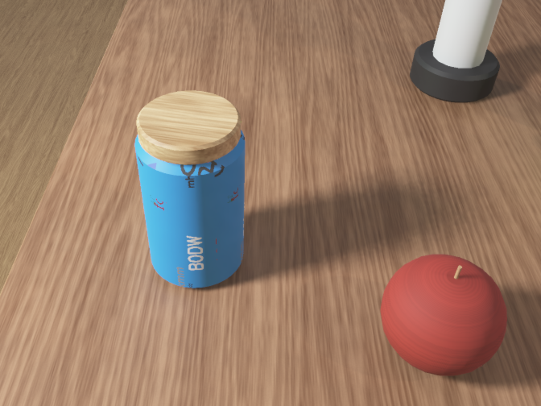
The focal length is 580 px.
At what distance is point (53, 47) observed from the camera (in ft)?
6.96

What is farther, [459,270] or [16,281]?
[16,281]

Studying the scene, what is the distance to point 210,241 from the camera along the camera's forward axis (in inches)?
16.46

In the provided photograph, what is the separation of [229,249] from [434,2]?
2.021ft

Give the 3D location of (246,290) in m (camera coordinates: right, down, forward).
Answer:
(-0.019, 0.069, 0.457)

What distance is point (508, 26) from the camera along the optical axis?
0.82 metres

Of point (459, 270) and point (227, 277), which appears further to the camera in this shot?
point (227, 277)

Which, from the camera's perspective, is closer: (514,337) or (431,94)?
(514,337)

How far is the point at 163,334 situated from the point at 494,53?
581mm

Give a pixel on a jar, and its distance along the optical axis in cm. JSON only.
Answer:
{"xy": [192, 186], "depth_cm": 38.0}

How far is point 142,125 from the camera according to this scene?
37.8 cm

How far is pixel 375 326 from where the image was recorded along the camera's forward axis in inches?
17.20

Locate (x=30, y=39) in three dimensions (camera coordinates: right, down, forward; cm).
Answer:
(-89.7, -61.0, 216.1)

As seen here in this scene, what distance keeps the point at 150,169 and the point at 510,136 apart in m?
0.42

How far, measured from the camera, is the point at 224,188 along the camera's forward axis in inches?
15.45

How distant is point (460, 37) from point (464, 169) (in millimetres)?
159

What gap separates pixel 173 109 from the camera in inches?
15.46

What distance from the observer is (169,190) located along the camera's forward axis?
1.259 feet
